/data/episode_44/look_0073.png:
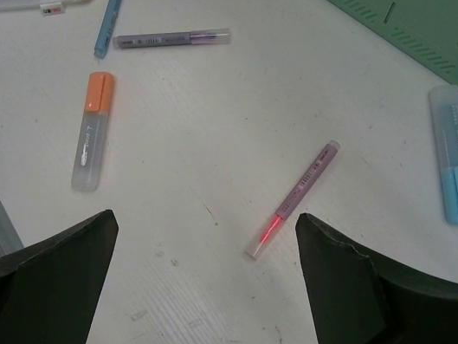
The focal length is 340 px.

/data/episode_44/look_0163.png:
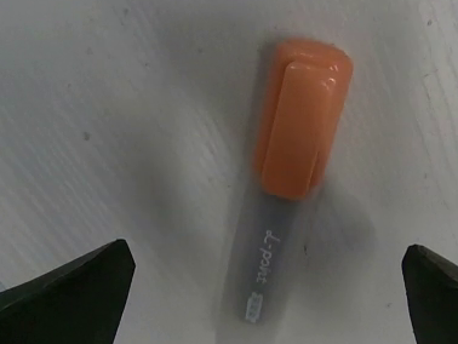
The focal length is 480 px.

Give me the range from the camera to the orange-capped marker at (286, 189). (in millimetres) roughly 143 millimetres
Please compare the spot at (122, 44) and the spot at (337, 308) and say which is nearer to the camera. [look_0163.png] the spot at (122, 44)
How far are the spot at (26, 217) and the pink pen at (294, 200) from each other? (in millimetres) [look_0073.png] roughly 245 millimetres
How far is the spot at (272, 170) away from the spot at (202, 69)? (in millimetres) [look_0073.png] roughly 123 millimetres
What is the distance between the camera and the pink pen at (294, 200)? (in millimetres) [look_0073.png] roughly 280 millimetres
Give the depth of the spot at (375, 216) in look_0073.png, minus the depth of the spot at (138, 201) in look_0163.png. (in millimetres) 106 millimetres
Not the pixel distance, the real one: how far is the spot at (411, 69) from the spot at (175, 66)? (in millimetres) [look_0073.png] roughly 220 millimetres
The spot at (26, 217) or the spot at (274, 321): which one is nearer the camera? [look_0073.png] the spot at (274, 321)
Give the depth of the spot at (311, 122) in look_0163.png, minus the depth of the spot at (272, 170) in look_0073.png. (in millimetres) -163 millimetres
